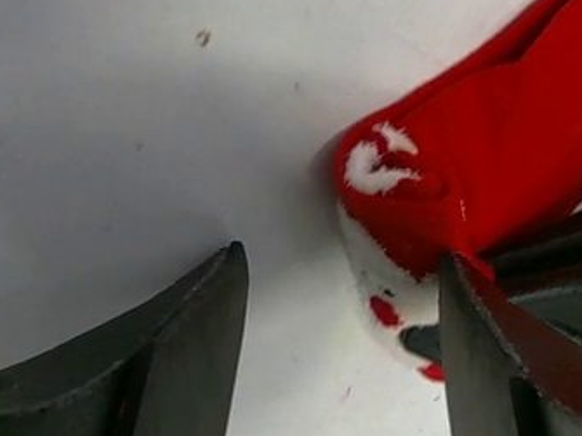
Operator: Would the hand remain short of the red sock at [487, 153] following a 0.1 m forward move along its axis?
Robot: no
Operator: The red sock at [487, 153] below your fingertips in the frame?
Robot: no
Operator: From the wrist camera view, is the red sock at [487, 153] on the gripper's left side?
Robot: no
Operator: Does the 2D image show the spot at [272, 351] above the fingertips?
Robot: no
